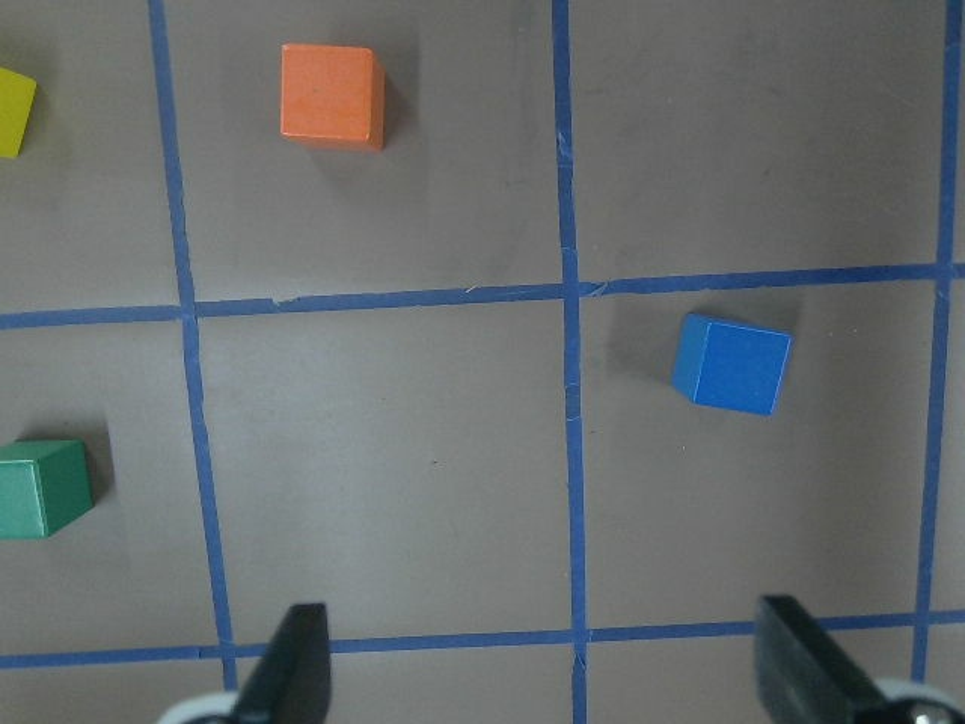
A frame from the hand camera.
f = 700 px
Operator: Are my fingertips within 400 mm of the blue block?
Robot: yes
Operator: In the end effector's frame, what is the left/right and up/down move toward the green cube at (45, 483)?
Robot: left: 277 mm, then down: 44 mm
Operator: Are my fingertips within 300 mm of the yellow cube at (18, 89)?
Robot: no
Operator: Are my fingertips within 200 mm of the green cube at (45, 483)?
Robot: no
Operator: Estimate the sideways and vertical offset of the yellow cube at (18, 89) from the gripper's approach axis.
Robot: left: 284 mm, then up: 188 mm
